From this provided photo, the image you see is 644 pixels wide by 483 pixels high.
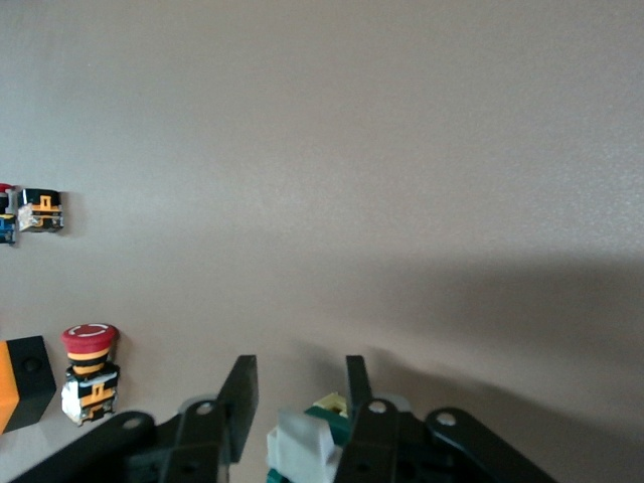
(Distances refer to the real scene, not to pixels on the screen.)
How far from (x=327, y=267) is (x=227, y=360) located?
99 mm

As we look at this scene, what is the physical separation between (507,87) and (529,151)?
27 mm

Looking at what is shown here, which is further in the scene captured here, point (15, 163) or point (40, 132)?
point (15, 163)

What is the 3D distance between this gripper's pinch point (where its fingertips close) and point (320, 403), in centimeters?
2.9

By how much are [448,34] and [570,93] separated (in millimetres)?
56

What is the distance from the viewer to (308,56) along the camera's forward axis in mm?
210

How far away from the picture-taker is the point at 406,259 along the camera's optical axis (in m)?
0.174

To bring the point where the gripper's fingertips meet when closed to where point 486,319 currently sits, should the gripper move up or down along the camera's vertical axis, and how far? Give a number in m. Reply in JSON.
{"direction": "up", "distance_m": 0.030}

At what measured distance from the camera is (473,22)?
0.519ft

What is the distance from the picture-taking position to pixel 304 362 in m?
0.208

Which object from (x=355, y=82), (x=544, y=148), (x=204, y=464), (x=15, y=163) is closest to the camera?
(x=204, y=464)

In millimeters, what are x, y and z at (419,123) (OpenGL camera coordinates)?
(42, 53, -171)

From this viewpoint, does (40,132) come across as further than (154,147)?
Yes

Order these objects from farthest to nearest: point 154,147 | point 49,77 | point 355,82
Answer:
point 49,77 → point 154,147 → point 355,82

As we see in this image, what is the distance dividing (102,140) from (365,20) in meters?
0.279

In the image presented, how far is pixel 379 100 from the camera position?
18.4 centimetres

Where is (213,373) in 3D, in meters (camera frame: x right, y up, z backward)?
(-0.072, -0.085, -0.253)

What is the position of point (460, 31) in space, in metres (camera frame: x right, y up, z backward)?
(0.057, 0.088, -0.161)

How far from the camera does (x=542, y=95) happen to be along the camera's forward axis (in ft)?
0.468

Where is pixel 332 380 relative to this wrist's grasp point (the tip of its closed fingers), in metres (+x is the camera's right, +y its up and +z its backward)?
(0.015, -0.010, -0.033)

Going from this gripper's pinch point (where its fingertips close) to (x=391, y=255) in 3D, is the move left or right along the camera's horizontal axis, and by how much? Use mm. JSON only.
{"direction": "right", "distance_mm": 42}

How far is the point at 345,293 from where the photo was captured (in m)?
0.193

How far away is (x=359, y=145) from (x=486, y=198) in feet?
0.217

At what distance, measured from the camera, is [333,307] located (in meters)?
0.197

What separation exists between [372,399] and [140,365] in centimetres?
25.1

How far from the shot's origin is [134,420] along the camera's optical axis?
4.28 inches

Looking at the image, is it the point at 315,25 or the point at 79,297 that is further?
the point at 79,297
